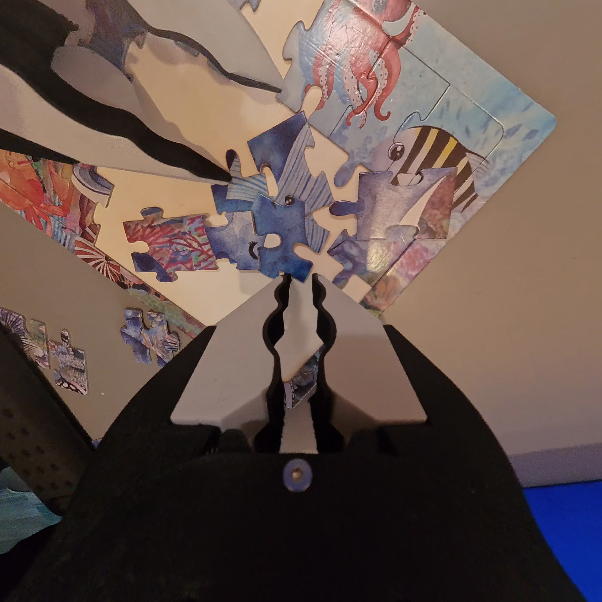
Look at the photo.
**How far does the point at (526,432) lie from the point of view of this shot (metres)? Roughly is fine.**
approximately 0.16 metres

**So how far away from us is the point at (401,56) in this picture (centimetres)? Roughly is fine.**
approximately 12 centimetres

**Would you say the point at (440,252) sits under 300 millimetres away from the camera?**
yes

